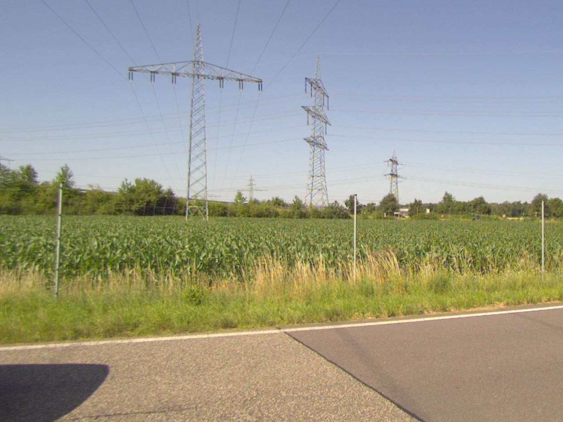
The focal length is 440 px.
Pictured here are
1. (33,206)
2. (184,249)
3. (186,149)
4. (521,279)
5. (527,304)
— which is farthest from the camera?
(33,206)

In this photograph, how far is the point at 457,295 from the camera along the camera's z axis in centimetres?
759

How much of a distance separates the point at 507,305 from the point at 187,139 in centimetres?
7062

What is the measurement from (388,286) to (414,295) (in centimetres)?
97

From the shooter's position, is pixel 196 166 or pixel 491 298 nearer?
pixel 491 298

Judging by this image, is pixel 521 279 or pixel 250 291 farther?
pixel 521 279

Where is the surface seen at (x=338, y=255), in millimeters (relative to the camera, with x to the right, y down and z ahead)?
(1669, 1262, 12810)

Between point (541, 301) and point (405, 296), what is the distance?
2501 mm

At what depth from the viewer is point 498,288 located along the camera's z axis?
831 cm

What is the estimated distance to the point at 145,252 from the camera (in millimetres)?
11603

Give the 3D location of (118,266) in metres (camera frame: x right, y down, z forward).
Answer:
(-3.98, 1.33, 11.61)

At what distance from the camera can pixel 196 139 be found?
72.3 m

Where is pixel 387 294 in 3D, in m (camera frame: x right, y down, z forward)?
(1.90, 1.43, 7.75)

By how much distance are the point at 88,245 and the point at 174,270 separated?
10.2 feet

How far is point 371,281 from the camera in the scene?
27.1ft

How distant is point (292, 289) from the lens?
785 cm

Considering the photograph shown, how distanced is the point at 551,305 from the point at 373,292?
3.13 metres

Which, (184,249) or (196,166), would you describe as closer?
(184,249)

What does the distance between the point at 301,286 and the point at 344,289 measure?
2.54ft

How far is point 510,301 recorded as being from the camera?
7601 mm

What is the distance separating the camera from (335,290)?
780cm

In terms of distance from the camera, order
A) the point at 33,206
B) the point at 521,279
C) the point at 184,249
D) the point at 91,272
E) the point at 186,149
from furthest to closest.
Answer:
the point at 33,206 → the point at 186,149 → the point at 91,272 → the point at 184,249 → the point at 521,279

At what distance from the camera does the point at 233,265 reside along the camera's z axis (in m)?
11.7
